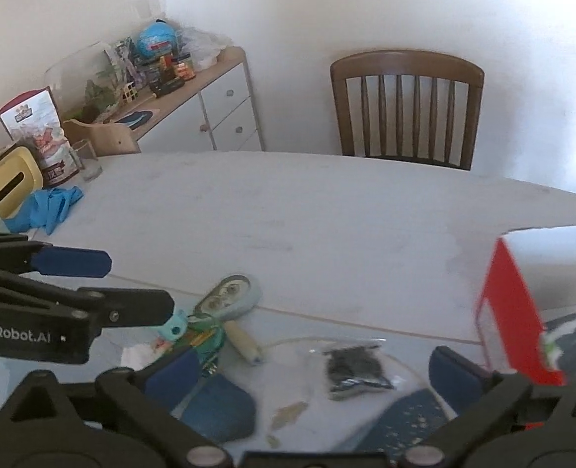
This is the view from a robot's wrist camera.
- Taking the white table at pixel (324, 212) as the reference, how far behind it is the yellow box at pixel (7, 183) in depth, in meters?
- 0.132m
- Depth to pixel (506, 57), please. Answer in meters.
- 0.888m
- What distance is the wooden chair at pixel (407, 108) from the camera at, in meters?
- 1.073m
